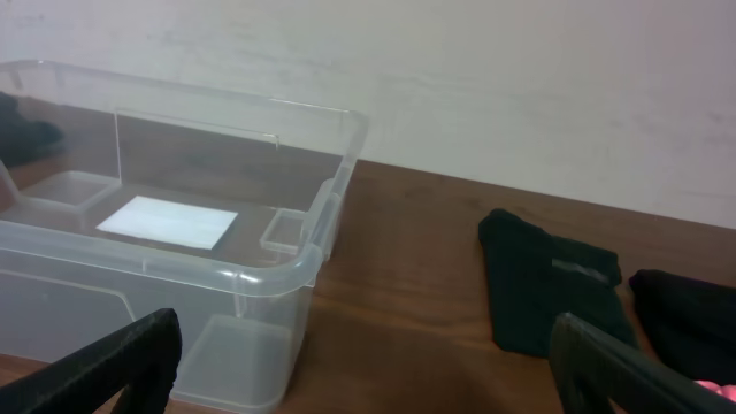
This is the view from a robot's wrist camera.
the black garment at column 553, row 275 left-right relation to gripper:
Right
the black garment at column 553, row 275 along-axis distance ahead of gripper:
23.0 centimeters
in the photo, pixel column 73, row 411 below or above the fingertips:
Below
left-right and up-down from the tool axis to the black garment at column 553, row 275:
18.2 centimeters right, then 14.1 centimeters down
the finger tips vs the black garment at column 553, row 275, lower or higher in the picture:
Lower
